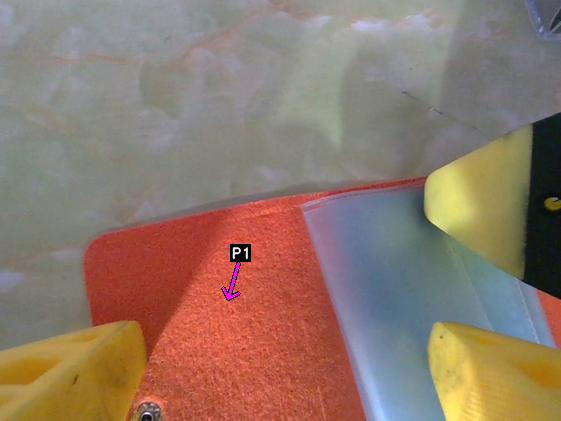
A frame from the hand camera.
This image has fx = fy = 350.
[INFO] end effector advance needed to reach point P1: 0.8 cm
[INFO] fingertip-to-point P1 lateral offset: left: 1.7 cm
